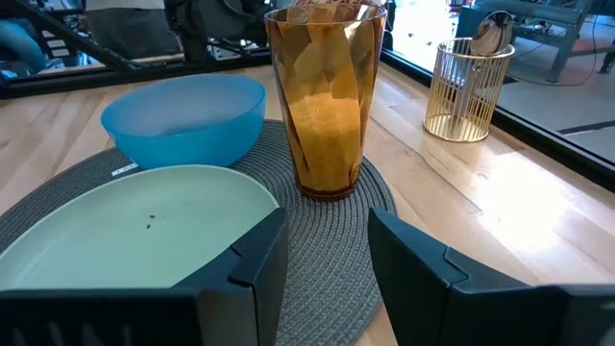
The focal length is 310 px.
[request] How far is it from the fingertips to the plate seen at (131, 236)? Use centimeters. Digits only.
[reply] 22.7
[request] How far is it from the fingertips to the small blue bowl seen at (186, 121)? Use centimeters. Digits only.
[reply] 37.7
